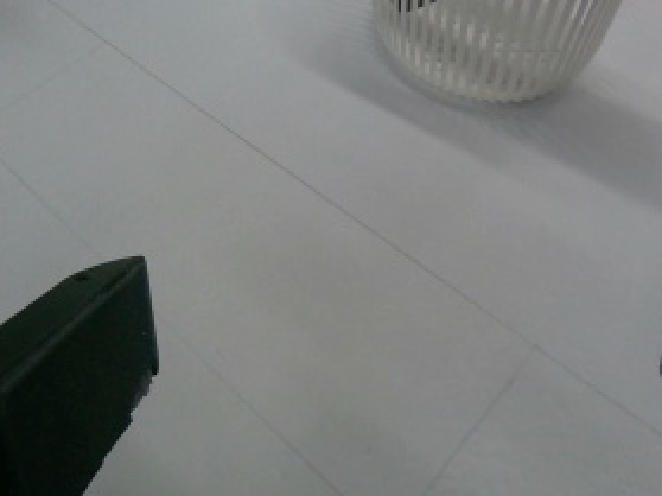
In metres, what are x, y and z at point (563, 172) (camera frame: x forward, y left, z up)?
(0.244, -0.113, 0.037)

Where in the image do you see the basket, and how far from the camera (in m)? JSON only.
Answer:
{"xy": [504, 24], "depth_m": 0.221}

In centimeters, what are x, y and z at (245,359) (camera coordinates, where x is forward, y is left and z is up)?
(21.5, 3.5, -4.6)

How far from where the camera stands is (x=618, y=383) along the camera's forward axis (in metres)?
0.193

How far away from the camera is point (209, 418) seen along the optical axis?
0.671 ft

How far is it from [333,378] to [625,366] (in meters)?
0.115

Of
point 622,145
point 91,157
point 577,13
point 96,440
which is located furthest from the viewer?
point 91,157

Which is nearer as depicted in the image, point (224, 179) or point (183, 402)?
point (183, 402)

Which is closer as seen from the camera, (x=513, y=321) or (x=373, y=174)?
(x=513, y=321)

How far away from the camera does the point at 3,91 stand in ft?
1.021

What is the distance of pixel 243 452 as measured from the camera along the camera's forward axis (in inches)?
7.75

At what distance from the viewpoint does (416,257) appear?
229 mm

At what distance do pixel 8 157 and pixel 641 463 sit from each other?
32.9cm

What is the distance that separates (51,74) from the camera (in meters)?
0.315

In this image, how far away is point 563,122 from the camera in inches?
10.19

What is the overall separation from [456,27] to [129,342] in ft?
0.690

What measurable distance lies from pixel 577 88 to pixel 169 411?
25.4cm

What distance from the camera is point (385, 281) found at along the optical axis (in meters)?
0.225
